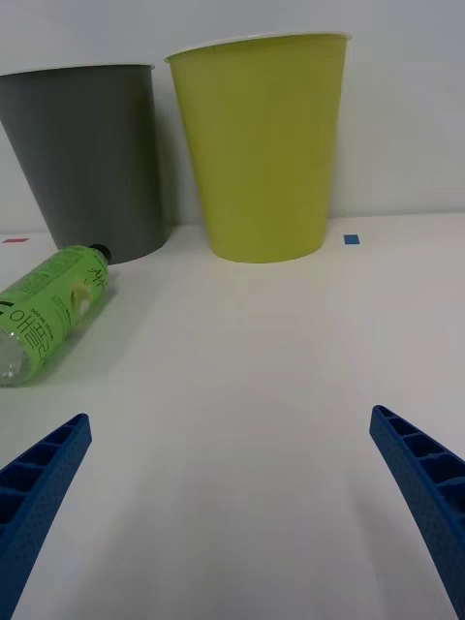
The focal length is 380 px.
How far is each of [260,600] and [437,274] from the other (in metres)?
0.356

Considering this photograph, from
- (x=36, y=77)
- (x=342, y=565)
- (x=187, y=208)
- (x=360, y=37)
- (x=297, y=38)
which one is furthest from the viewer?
(x=187, y=208)

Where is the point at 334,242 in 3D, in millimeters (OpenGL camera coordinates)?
(138, 91, -507)

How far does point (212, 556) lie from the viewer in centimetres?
17.3

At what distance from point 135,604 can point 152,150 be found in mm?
482

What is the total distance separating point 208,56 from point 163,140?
9.31 inches

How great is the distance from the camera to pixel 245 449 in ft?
0.739

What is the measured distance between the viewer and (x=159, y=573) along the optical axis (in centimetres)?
16.9

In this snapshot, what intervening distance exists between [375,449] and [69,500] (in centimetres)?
17.3

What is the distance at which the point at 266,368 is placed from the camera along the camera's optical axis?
289mm

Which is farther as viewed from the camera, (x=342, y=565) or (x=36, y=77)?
(x=36, y=77)

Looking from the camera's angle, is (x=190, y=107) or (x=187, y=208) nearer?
(x=190, y=107)

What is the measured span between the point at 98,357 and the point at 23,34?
509mm

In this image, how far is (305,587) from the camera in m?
0.159

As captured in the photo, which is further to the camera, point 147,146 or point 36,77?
point 147,146

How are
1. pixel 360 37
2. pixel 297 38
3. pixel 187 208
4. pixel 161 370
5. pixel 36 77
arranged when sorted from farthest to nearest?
pixel 187 208 → pixel 360 37 → pixel 36 77 → pixel 297 38 → pixel 161 370

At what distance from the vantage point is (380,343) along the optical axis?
11.93 inches

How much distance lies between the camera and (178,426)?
0.806 ft

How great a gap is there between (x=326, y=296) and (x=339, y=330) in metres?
0.062

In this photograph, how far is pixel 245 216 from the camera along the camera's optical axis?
44.1cm

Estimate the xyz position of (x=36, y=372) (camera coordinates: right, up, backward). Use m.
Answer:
(-0.161, -0.051, -0.312)

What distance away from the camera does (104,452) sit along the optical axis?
23.2cm

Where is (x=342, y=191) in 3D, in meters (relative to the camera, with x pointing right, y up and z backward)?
(0.172, 0.185, -0.585)
